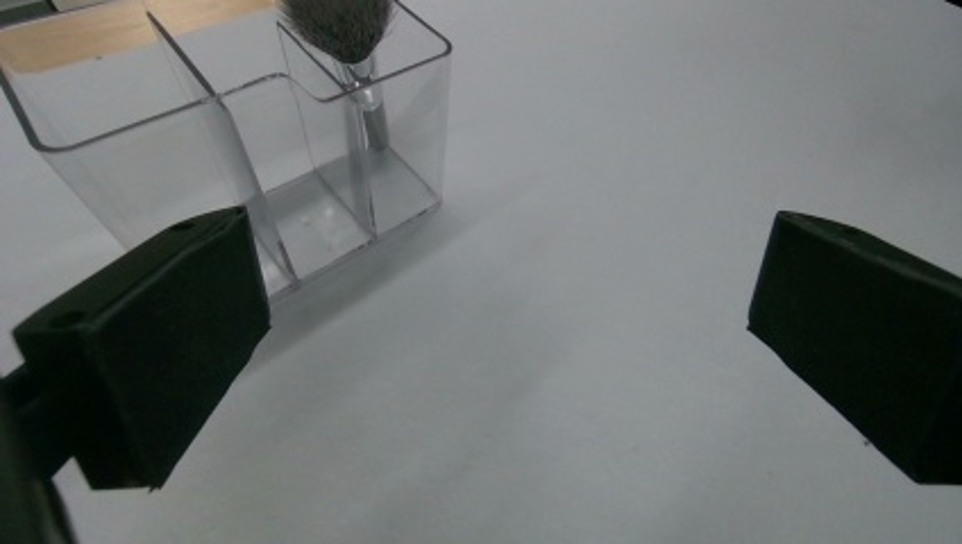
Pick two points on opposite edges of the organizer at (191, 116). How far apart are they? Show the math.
Real size ≈ 13.6 cm
Edge pixels: (39, 149), (443, 149)
Apparent size = 443 - 39 = 404 px
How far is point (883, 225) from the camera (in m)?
0.271
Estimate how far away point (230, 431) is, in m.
0.182
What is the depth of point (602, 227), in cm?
25.3
